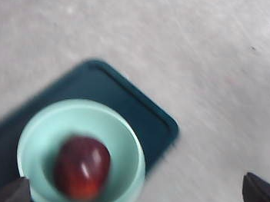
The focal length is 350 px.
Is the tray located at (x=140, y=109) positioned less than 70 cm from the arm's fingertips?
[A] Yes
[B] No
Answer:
A
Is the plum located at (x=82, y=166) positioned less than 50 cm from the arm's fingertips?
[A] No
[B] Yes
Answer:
B
